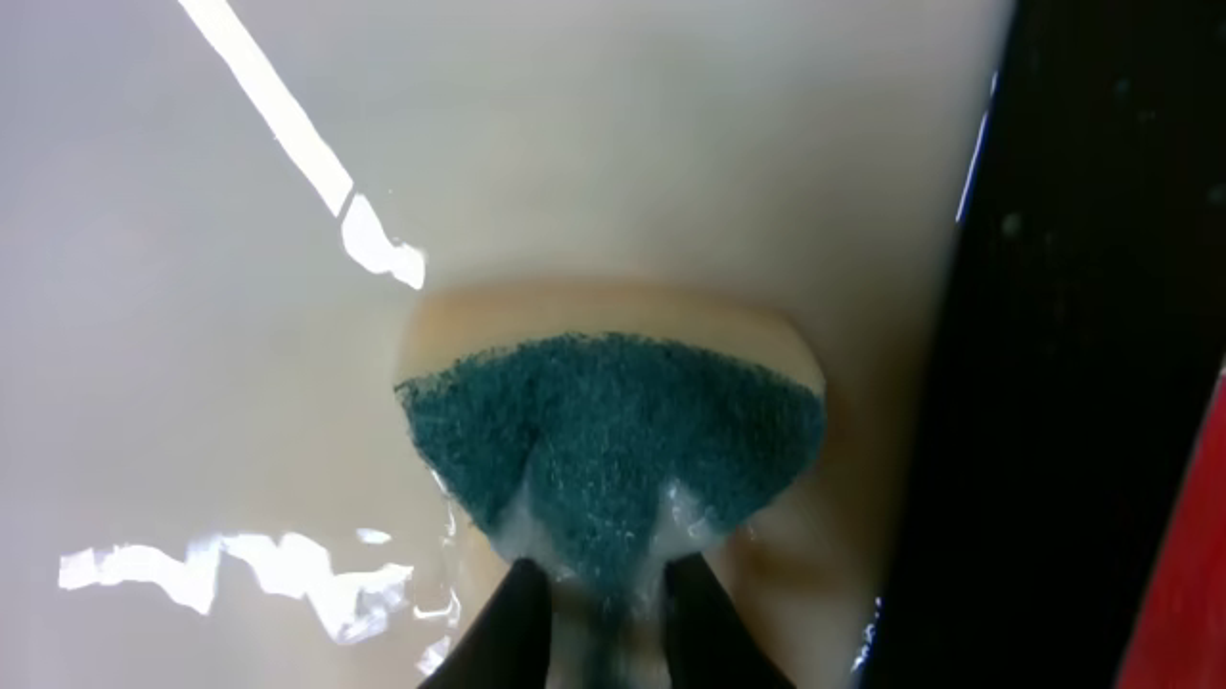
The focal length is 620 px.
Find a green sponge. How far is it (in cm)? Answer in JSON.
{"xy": [613, 441], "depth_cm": 7.9}
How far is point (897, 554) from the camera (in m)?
0.103
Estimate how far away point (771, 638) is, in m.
0.108
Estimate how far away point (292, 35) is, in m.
0.089
